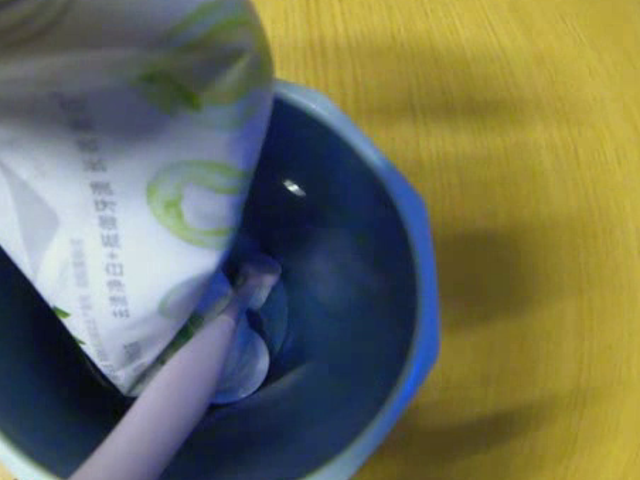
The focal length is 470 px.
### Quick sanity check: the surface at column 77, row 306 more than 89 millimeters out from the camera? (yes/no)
no

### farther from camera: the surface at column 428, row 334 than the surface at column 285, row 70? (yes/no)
no

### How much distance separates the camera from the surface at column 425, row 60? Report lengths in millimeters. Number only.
199

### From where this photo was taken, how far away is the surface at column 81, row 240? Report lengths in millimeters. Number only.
58

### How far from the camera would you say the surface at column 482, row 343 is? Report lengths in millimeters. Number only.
170

